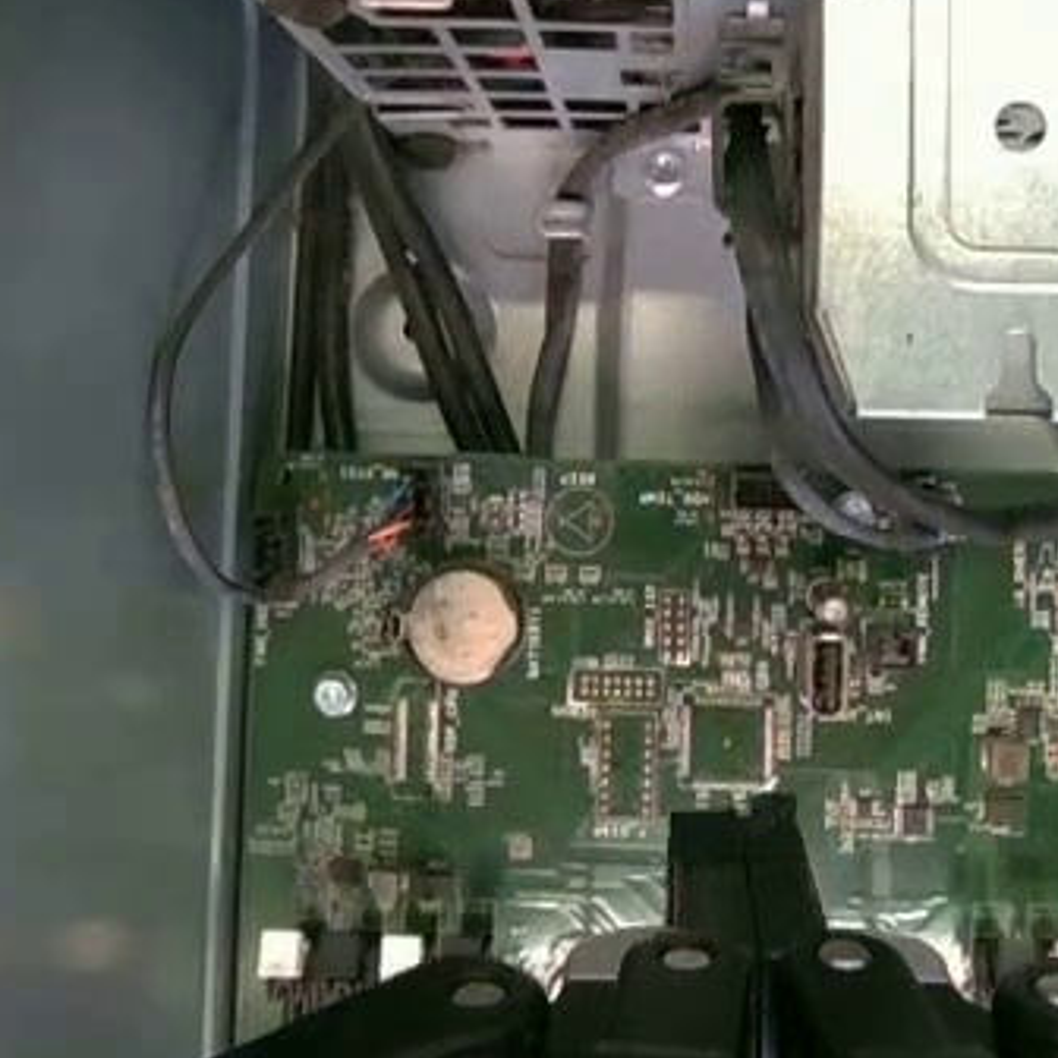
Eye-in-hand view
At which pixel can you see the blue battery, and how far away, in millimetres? blue battery not visible
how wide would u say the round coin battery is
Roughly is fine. 20 mm
